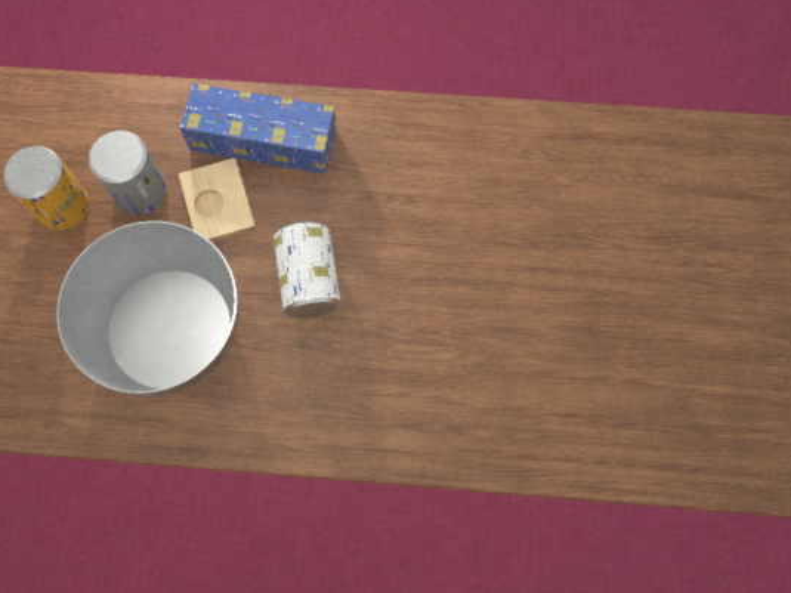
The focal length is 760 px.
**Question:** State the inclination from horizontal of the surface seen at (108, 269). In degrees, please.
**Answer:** About 77 deg.

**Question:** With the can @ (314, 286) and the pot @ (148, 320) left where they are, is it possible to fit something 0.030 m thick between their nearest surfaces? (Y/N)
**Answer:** Y.

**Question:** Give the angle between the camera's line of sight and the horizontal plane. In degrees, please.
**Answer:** About 72 deg.

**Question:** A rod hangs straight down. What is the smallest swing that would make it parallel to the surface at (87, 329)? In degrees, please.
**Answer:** About 16 deg.

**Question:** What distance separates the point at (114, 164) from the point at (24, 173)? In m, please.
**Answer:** About 0.114 m.

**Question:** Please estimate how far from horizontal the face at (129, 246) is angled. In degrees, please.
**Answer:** About 81 deg.

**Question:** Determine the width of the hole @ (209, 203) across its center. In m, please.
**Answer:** About 0.041 m.

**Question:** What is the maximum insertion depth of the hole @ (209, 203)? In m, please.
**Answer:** About 0.010 m.

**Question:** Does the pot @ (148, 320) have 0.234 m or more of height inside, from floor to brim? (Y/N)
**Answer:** N.

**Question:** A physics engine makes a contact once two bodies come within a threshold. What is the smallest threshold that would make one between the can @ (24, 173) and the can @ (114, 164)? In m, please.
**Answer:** About 0.035 m.

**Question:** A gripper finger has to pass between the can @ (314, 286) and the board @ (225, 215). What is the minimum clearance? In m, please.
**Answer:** About 0.043 m.

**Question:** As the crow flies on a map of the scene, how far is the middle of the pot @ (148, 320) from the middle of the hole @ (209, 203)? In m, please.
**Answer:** About 0.181 m.

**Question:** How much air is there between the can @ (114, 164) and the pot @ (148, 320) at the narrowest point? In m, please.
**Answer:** About 0.064 m.

